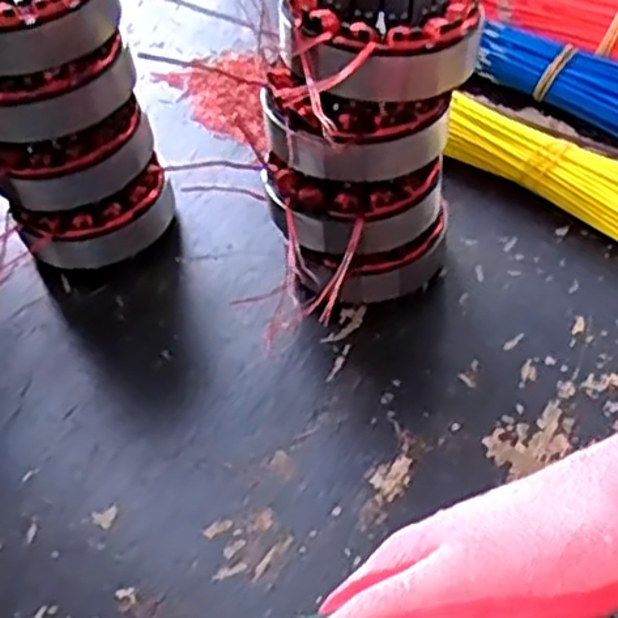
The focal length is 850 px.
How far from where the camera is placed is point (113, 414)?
423 mm

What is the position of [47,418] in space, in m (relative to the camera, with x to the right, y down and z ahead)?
(-0.126, 0.054, 0.426)

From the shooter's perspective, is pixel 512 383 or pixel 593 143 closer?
pixel 512 383

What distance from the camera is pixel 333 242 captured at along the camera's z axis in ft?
1.344

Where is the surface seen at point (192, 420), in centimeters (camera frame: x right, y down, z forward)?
(-5.6, 5.4, 41.9)

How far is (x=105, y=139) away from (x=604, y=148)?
0.298 meters

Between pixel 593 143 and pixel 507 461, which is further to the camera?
pixel 593 143

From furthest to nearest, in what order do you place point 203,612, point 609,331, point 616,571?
1. point 609,331
2. point 203,612
3. point 616,571

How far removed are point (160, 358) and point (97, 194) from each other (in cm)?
9.4

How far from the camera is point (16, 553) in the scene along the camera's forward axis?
1.245ft

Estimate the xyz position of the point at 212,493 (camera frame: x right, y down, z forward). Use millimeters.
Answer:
(-43, 84, 389)

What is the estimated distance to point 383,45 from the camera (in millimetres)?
348

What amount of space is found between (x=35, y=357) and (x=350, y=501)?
0.185 m

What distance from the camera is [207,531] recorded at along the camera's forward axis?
37.7 cm

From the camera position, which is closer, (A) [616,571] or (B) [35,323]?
(A) [616,571]

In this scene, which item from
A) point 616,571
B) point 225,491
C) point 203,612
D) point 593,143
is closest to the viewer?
point 616,571

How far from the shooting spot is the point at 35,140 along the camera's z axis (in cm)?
42.5

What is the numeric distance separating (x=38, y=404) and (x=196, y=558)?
4.78 inches

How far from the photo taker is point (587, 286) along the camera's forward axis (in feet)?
1.480

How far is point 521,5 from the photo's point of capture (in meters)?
0.588

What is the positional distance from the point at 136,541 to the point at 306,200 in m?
0.172

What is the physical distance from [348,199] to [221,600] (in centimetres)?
18.5

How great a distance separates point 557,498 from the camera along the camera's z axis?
0.251 m
